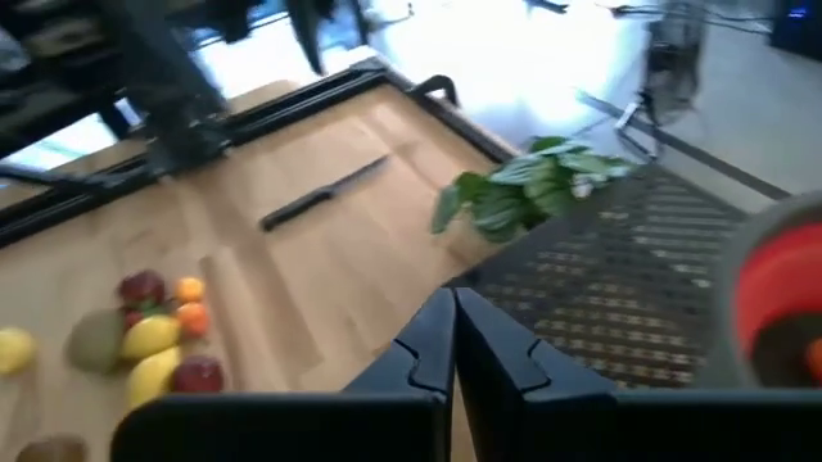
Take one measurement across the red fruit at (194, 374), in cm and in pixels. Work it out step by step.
Physical size ≈ 4.5 cm
Opposite edges: (172, 374), (222, 374)
Size in the image = 222 - 172 = 50 px
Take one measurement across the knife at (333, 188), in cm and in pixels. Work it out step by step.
Physical size ≈ 19.2 cm
Opposite edges: (261, 226), (382, 163)
Size in the image = √((382 - 261)² + (226 - 163)²) = 136 px
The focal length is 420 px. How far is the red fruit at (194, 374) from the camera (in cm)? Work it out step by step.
Depth = focal length · physical size / size in the image = 420 · 4.5 / 50 = 37.8 cm
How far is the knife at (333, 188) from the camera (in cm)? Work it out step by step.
Depth = focal length · physical size / size in the image = 420 · 19.2 / 136 = 59.3 cm
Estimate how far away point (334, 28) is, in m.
3.041
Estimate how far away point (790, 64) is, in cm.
208.3
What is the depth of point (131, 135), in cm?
75.7
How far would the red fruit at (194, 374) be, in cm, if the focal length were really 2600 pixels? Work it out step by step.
Depth = focal length · physical size / size in the image = 2600 · 4.5 / 50 = 234.0 cm
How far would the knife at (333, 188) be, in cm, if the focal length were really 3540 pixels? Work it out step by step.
Depth = focal length · physical size / size in the image = 3540 · 19.2 / 136 = 499.8 cm
